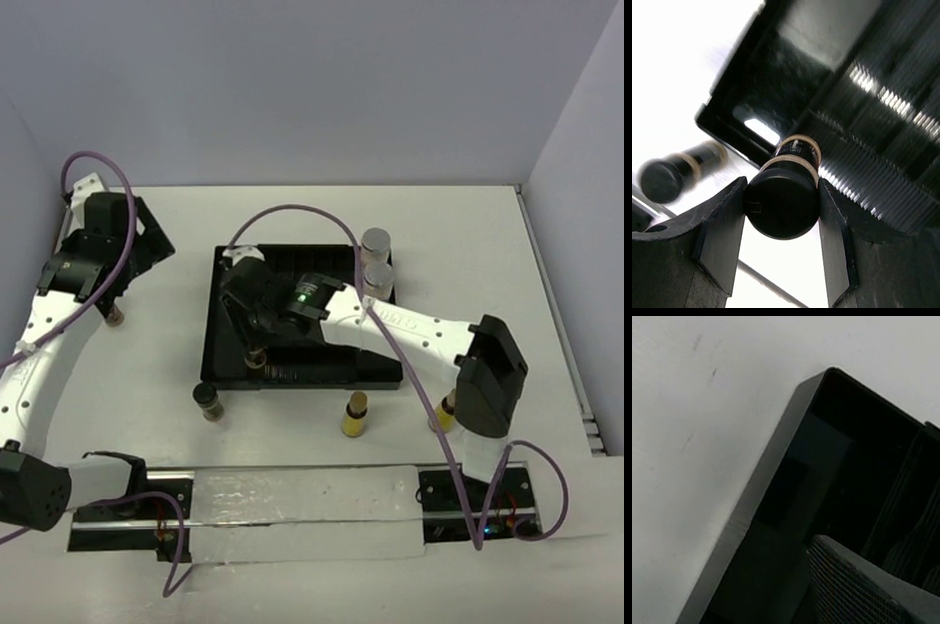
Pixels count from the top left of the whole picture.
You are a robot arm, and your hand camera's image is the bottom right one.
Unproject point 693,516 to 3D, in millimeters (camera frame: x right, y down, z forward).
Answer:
(-71, 36, 389)

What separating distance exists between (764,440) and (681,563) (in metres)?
0.12

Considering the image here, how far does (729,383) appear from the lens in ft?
1.33

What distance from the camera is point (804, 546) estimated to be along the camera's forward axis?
0.42 m

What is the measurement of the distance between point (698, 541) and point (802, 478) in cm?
9.9

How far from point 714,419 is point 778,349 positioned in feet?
0.26

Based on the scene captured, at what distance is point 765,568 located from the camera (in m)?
0.41

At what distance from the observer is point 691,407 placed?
0.39 m

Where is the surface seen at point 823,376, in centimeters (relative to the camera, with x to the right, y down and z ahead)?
(2.5, -6.7, 38.1)

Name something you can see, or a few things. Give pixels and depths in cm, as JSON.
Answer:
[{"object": "tray", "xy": [883, 546], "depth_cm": 44.1}]

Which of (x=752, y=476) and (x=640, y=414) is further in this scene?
(x=752, y=476)

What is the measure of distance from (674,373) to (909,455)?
0.20 meters

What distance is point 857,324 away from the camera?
17.87 inches

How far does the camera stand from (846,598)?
11.9 cm

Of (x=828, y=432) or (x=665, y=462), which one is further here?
(x=828, y=432)

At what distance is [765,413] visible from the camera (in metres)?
0.42

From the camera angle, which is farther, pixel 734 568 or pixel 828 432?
pixel 828 432

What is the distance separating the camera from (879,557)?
440 millimetres
